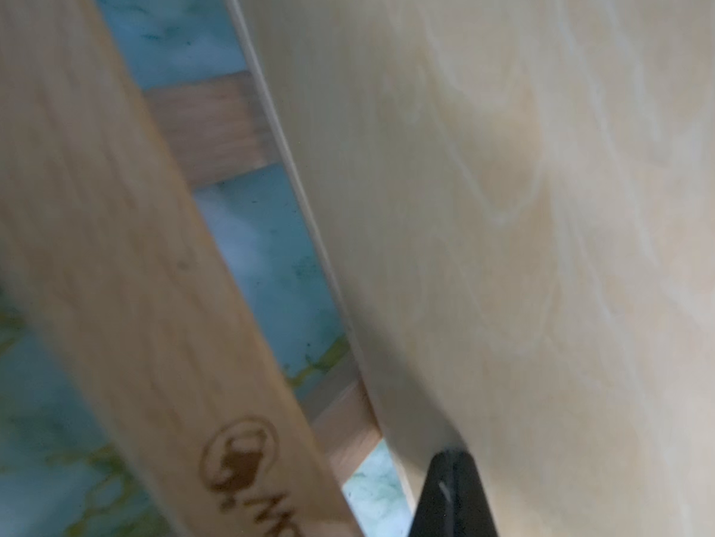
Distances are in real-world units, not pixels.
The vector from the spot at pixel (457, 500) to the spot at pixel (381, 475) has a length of 64 millimetres.
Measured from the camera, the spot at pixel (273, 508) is 70 millimetres away.
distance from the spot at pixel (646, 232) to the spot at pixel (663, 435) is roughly 38 millimetres
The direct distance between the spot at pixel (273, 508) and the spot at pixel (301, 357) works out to 51 millimetres.
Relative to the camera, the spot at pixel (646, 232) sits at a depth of 53 millimetres.
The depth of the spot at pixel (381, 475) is 136 millimetres.
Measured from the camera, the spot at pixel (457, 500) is 76 millimetres away.
